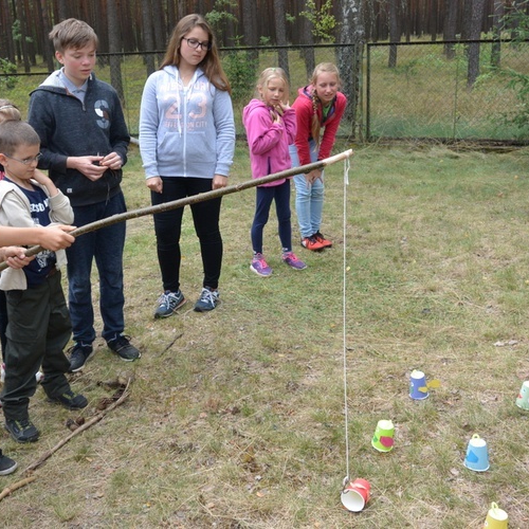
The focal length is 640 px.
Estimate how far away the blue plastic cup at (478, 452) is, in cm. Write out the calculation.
Edges: (476, 433), (476, 472)
True span: about 17.1 cm
Span in pixels = 472 - 433 = 39 px
Distance from the camera = focal length * true span / span in pixels = 640 * 17.1 / 39 = 280.6 cm
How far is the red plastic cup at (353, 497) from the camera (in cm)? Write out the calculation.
Edges: (356, 478), (356, 512)
True span: about 14.4 cm
Span in pixels = 512 - 478 = 34 px
Distance from the camera = focal length * true span / span in pixels = 640 * 14.4 / 34 = 271.1 cm
